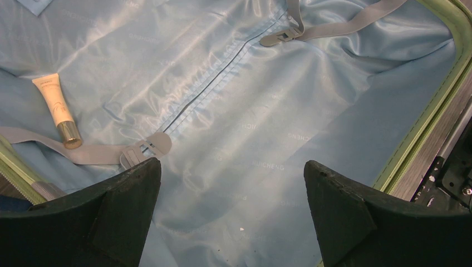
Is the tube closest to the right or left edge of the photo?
Left

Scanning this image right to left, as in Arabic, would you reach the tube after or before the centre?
After

